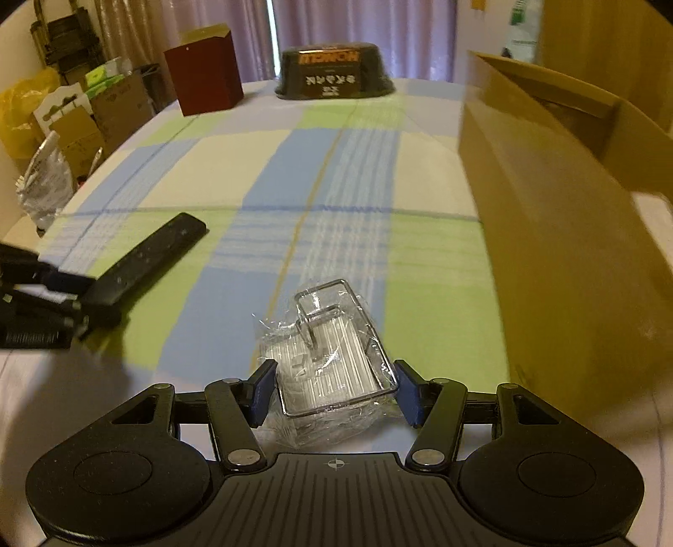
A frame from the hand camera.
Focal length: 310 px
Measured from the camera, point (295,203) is 28.0 cm away.
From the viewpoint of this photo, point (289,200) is 28.3 cm away.
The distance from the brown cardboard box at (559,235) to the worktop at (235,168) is 32.8 cm.
